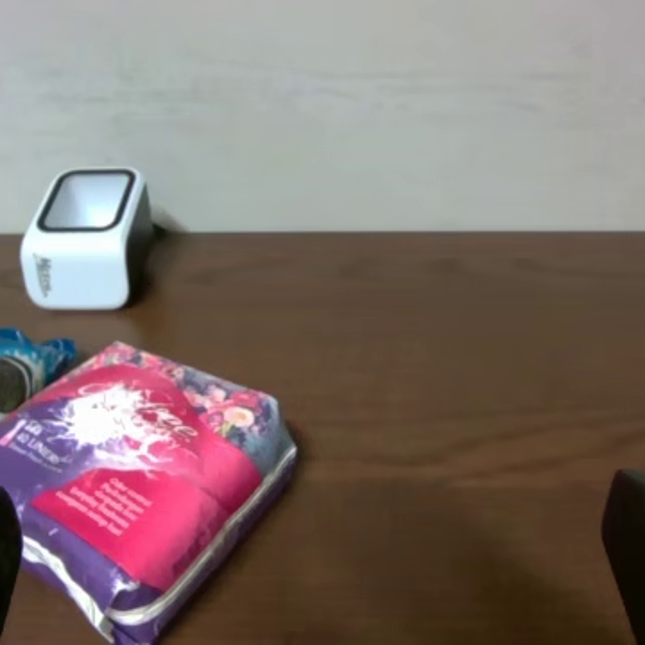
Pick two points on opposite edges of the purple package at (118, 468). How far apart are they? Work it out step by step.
Actual span ≈ 11.9 cm
Edge pixels: (34, 571), (198, 372)
Span in pixels = √((198 - 34)² + (571 - 372)²) = 258 px
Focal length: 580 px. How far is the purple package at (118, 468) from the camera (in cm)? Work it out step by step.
Depth = focal length · actual span / span in pixels = 580 · 11.9 / 258 = 26.8 cm
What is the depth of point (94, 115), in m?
0.561
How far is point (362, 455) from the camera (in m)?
0.332
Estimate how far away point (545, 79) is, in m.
0.519
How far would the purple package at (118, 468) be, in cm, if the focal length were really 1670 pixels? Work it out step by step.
Depth = focal length · actual span / span in pixels = 1670 · 11.9 / 258 = 77.0 cm
